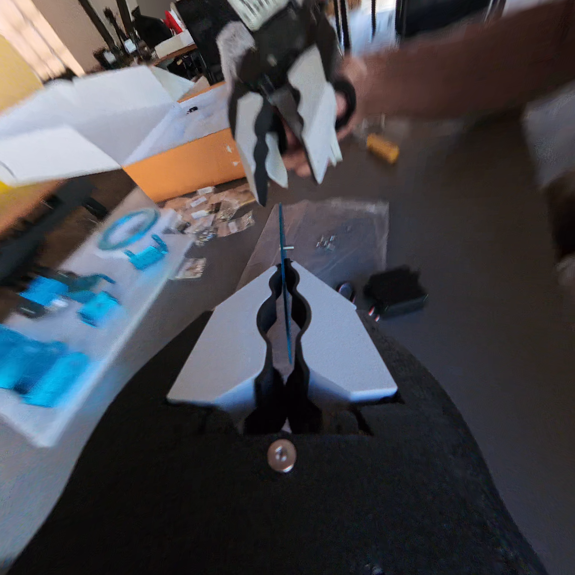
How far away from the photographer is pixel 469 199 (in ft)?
0.921

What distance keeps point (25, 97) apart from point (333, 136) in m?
1.360

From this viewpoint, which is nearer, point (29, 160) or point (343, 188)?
point (343, 188)

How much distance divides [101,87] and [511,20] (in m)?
0.853

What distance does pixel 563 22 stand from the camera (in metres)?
0.246

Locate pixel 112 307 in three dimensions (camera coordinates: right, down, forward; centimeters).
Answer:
(-25.6, 2.9, 35.3)

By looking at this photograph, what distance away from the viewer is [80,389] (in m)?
0.282

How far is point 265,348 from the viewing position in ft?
0.259

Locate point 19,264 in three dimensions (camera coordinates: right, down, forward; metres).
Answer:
(-1.576, -0.133, 1.420)

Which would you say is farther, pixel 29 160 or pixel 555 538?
pixel 29 160

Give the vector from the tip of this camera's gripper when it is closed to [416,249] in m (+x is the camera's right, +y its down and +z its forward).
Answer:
(0.141, -0.027, 0.112)

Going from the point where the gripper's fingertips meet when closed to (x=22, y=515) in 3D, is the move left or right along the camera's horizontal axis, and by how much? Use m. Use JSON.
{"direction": "left", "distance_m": 0.242}

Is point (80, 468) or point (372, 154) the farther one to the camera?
point (372, 154)

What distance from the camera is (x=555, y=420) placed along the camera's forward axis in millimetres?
161

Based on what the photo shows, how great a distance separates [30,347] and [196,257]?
0.820 ft

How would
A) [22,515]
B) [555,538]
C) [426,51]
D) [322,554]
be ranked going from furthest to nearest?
[426,51], [22,515], [555,538], [322,554]

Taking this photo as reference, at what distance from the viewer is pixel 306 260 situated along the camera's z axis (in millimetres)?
302

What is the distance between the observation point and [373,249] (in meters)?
0.282

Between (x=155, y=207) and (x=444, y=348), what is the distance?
1.837 ft

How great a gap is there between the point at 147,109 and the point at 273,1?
0.647 metres

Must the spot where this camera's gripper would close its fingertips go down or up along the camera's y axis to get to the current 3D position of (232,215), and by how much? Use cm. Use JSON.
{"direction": "up", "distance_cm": 10.7}

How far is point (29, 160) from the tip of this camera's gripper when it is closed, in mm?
635

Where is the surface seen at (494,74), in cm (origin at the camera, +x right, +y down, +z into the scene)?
(23.7, -24.5, 27.6)

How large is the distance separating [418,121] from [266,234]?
31.9cm

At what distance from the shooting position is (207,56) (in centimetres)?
181.4

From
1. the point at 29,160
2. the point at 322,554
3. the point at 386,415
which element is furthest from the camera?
the point at 29,160

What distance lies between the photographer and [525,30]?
254 mm
